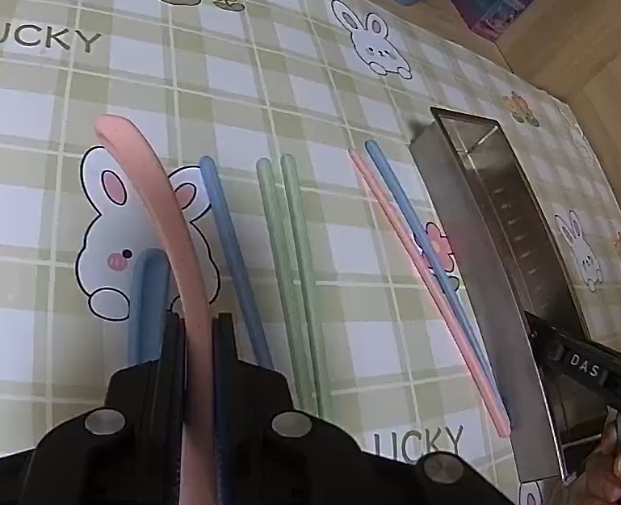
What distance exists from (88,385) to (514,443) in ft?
0.91

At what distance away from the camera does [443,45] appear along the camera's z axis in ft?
1.78

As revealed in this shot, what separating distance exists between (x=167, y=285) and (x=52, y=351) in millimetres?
64

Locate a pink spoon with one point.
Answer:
(171, 225)

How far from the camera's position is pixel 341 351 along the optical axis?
267 mm

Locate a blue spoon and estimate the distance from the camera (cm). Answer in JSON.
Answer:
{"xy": [149, 300], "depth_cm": 21.9}

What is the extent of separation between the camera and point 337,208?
312mm

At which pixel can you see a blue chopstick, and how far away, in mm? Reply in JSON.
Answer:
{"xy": [237, 260], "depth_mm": 250}

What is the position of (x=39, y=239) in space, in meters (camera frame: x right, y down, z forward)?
(-0.121, -0.004, 0.200)

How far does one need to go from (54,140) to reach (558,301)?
0.37 meters

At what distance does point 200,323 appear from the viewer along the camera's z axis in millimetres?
118

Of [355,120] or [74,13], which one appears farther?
[355,120]

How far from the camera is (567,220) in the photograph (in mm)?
515

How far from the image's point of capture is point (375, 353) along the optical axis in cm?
27.9

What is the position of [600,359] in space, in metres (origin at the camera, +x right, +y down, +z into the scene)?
(0.167, 0.063, 0.244)

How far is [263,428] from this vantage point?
0.260 ft

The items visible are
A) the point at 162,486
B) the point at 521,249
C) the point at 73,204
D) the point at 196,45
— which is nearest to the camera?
the point at 162,486

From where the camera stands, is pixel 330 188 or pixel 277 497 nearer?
pixel 277 497

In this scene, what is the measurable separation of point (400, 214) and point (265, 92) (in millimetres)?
126

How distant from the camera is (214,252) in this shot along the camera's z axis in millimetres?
249

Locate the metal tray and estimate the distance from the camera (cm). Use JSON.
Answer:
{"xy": [483, 244], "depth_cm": 33.1}
